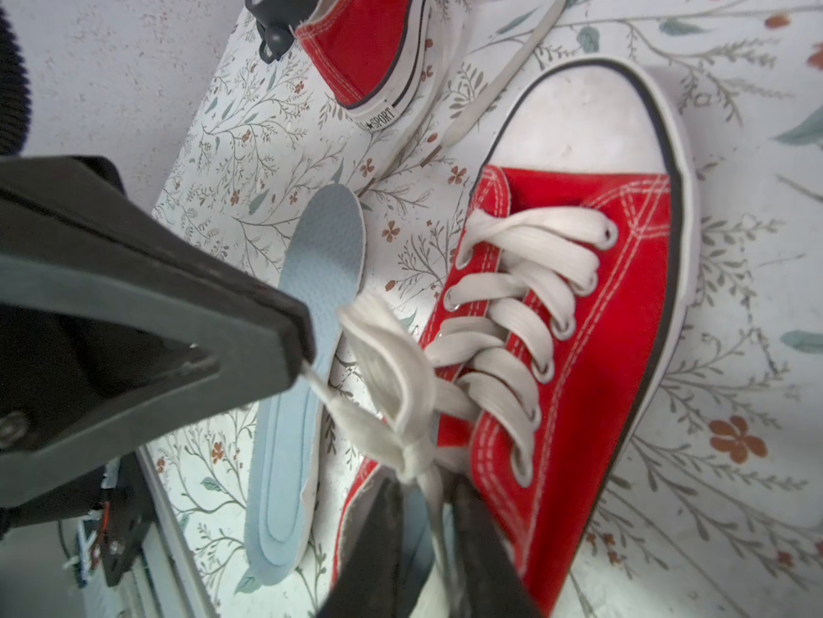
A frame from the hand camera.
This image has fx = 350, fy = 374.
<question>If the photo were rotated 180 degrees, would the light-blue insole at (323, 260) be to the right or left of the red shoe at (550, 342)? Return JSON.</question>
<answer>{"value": "right"}</answer>
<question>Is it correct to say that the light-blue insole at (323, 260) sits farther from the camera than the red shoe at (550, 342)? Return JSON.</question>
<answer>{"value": "yes"}</answer>
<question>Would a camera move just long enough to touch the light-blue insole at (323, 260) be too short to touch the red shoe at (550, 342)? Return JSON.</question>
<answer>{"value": "no"}</answer>
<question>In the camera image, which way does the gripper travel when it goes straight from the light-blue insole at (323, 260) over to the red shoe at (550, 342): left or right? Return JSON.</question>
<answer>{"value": "right"}</answer>
